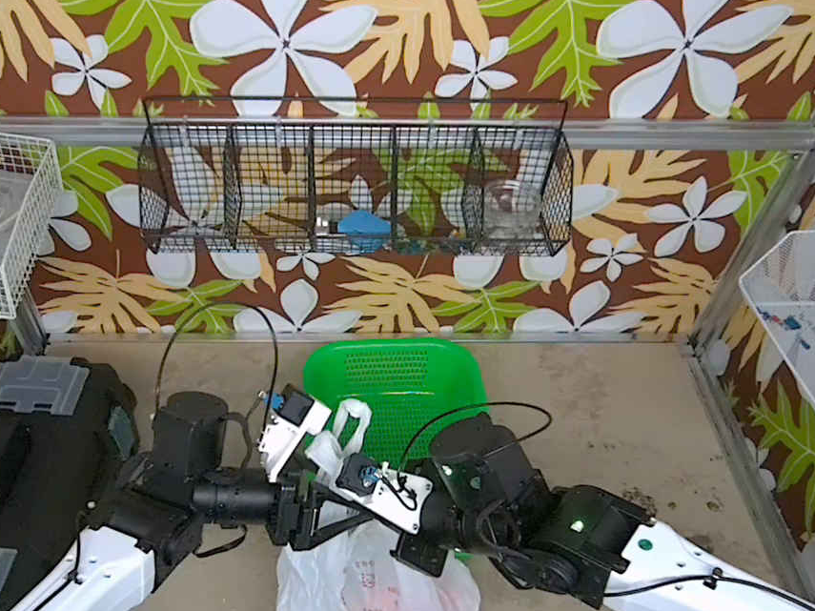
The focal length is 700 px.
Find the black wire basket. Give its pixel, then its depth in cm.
(289, 176), 100.1 cm
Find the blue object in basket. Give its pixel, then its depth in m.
(365, 229), 0.968 m
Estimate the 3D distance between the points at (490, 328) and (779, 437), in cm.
48.1
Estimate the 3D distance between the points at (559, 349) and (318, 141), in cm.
56.9
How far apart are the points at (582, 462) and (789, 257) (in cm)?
43.3
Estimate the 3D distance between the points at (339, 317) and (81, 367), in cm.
47.6
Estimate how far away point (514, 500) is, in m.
0.552
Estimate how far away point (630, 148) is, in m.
0.999
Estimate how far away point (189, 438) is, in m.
0.604
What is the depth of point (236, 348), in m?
1.226
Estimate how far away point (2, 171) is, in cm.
95.8
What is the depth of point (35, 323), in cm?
122.3
